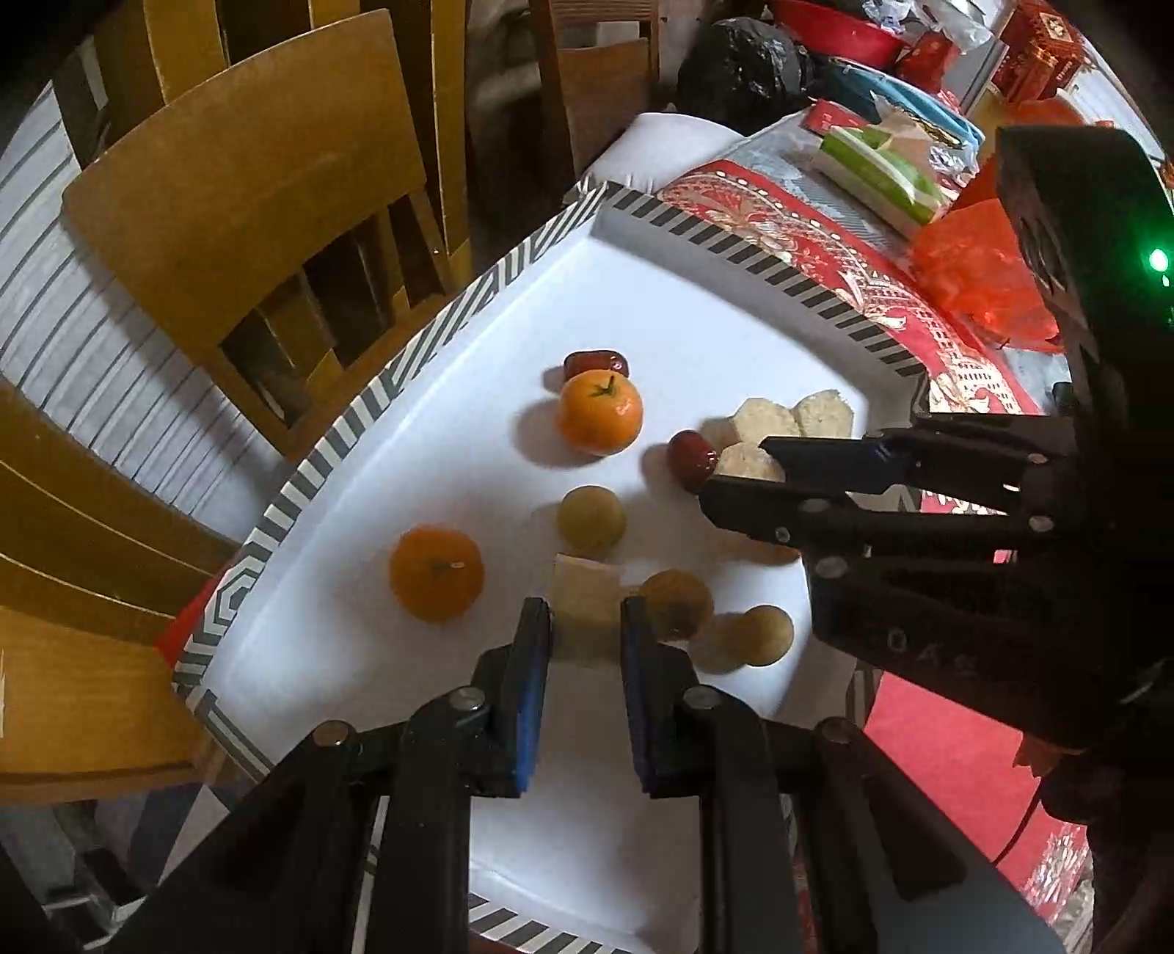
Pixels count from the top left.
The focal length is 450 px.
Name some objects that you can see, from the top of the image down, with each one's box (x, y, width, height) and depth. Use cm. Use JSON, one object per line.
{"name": "white tray", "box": [175, 190, 749, 764], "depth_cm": 14.8}
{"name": "red date", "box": [564, 350, 65, 32], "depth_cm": 19.3}

